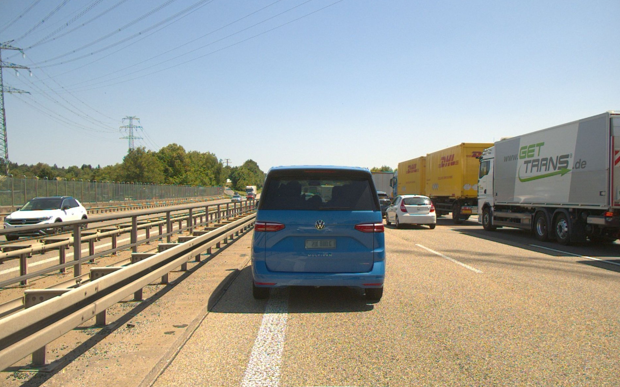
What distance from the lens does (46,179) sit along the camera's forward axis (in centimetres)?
5005

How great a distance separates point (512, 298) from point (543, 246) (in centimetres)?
907

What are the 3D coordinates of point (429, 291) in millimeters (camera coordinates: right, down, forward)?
(1876, 1474, 8333)

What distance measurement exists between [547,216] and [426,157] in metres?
17.2

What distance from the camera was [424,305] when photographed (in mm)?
7310

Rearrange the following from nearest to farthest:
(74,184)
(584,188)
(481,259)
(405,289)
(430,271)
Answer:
(405,289), (430,271), (481,259), (584,188), (74,184)

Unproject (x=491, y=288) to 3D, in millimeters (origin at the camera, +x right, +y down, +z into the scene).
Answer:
(2961, 1482, 8666)

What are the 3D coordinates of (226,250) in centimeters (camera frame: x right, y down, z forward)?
(-208, 136, 1330)

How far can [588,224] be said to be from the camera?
15.8 meters

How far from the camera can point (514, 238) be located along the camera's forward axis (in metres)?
18.8

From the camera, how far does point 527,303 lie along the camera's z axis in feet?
24.7

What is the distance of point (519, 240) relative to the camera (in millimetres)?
18070

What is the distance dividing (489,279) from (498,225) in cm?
1388

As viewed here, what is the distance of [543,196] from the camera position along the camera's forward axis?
1793 centimetres

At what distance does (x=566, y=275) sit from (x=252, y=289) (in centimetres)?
605

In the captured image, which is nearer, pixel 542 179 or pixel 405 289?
pixel 405 289

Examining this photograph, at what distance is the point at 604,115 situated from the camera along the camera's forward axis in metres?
14.4

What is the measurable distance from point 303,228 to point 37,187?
47.6 meters

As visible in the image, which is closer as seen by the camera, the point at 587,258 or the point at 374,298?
the point at 374,298

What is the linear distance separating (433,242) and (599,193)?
4.87 metres

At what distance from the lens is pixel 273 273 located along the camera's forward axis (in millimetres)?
6984

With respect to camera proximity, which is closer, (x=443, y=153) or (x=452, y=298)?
(x=452, y=298)

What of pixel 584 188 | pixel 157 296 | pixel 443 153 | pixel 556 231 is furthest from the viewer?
pixel 443 153
